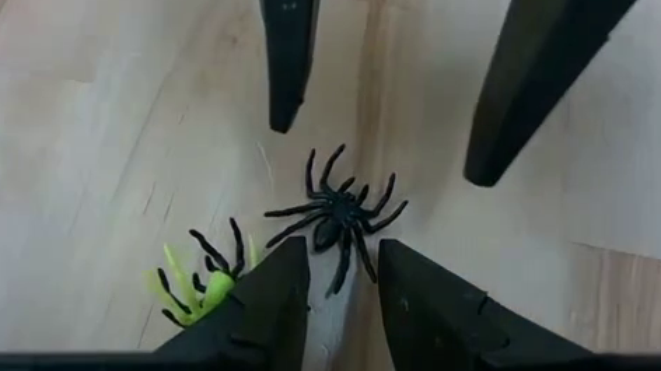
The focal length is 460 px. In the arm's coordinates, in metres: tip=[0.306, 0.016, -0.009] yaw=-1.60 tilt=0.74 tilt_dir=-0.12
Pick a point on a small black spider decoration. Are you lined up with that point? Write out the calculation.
Small black spider decoration: at (338, 214)
Going straight down, the gripper lands at: (343, 259)
Gap right in the image: about 0.000 m
Gap up in the image: about 0.011 m
Image right, in the arm's axes = (cos(yaw), sin(yaw)) = (cos(-1.60), sin(-1.60)) = (-0.029, -1.000)
Image up, in the arm's axes = (-sin(yaw), cos(yaw)) = (1.000, -0.029)
Move = gap right * image right + gap up * image up = 0.000 * (-0.029, -1.000) + 0.011 * (1.000, -0.029) = (0.011, 0.000) m
Goal = tip + move = (0.306, 0.016) + (0.011, 0.000) = (0.317, 0.016) m
Length of the move = sqrt(0.011^2 + 0.000^2) = 0.011 m
Lined up (within 0.02 m)? 0.011 < 0.02, so yes
